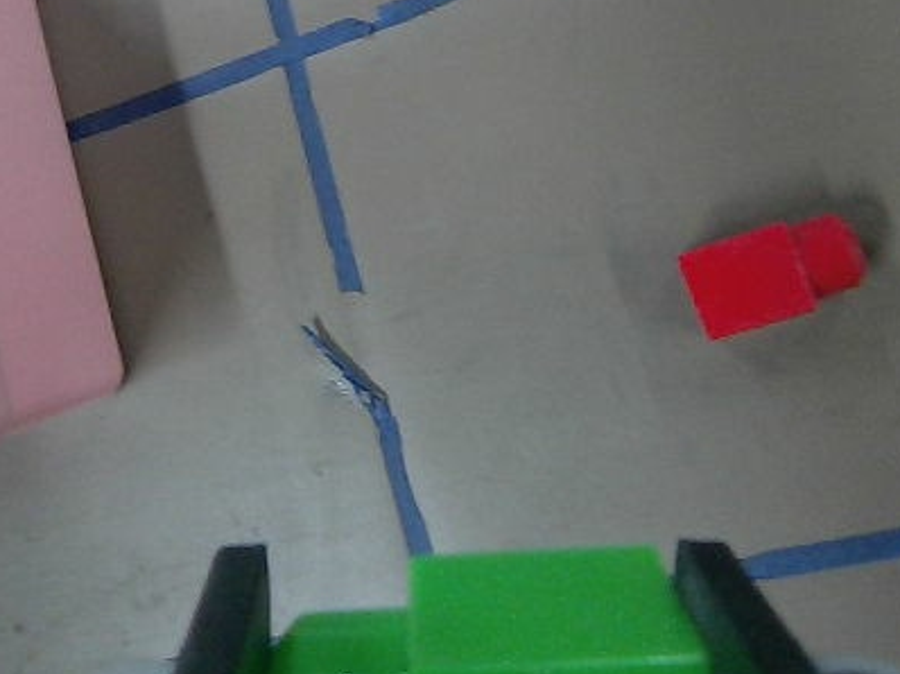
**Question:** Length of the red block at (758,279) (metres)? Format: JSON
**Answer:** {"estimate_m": 0.06}

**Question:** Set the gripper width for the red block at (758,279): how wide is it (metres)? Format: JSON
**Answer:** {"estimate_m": 0.03}

